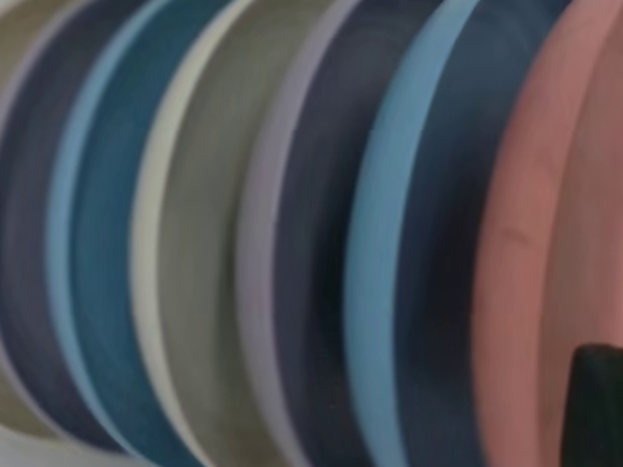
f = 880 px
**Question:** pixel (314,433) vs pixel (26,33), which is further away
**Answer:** pixel (26,33)

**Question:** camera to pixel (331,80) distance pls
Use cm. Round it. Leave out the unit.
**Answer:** 27

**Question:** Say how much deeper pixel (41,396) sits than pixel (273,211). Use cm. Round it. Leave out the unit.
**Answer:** 6

